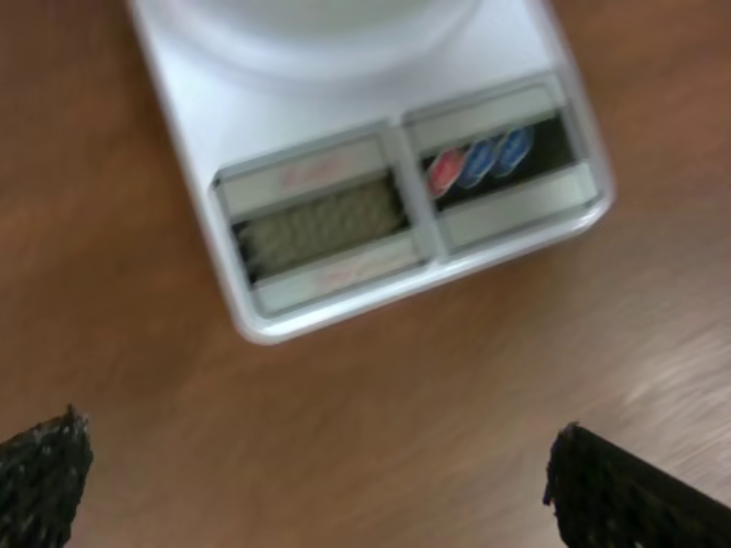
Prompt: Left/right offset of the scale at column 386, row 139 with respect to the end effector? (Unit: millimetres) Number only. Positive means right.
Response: 23

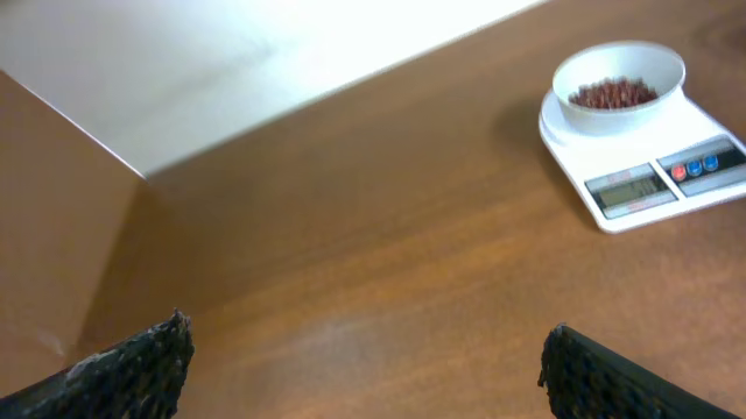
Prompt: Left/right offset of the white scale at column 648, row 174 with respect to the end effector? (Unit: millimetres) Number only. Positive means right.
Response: 287

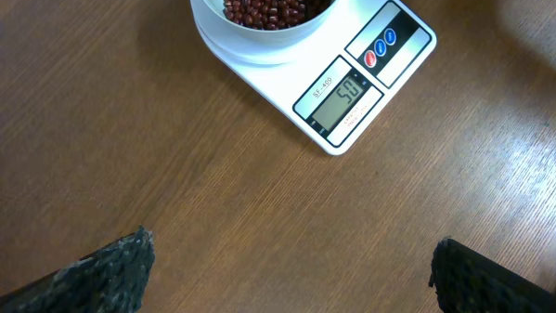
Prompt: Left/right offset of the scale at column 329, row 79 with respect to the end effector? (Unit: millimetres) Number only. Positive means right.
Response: 29

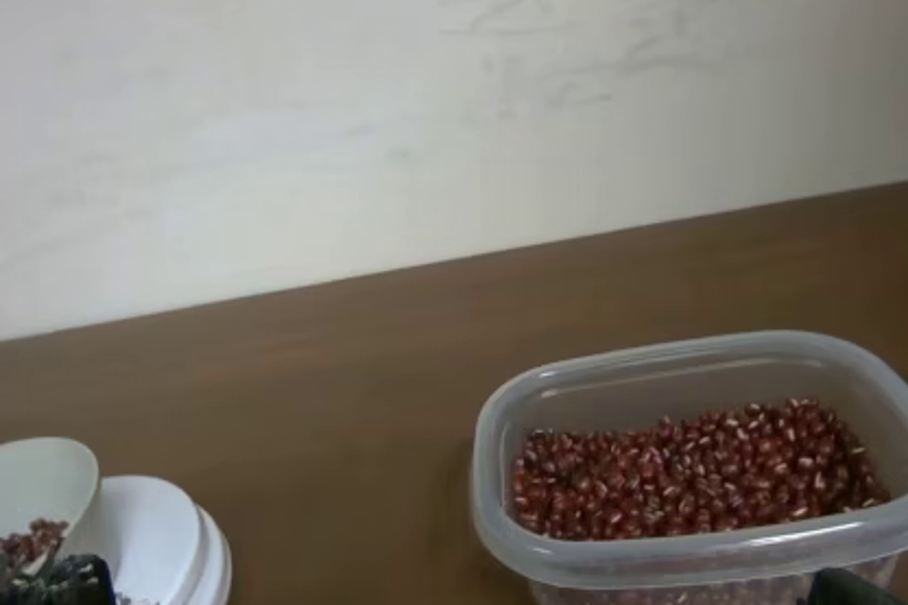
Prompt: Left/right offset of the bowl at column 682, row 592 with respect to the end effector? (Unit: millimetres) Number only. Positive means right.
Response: 72

